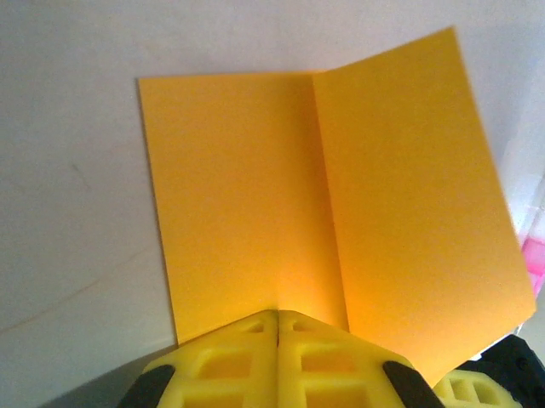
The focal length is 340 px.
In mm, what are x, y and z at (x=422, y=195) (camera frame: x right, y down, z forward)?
(33, -2, 73)

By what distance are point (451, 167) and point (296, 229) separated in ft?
0.124

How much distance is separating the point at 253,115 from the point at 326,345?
2.00 inches

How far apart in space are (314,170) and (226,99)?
0.100 ft

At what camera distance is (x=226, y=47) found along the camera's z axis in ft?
0.190

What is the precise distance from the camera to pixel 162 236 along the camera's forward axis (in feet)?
0.201

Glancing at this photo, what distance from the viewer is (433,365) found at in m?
0.087

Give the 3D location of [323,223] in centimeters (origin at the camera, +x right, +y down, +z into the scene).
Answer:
(1.4, 0.5, 9.1)

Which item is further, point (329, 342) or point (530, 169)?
point (530, 169)

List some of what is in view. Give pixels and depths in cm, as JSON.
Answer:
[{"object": "sheet", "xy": [324, 204], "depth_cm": 8.9}]

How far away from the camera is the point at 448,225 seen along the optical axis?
0.073m

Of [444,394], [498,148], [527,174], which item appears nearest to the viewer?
[444,394]

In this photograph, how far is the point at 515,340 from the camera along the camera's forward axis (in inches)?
7.21

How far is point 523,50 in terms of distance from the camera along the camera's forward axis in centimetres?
14.9

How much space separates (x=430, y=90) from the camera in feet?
0.220

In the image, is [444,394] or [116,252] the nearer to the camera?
[116,252]

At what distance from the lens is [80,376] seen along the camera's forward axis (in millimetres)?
62

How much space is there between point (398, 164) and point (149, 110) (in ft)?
0.168
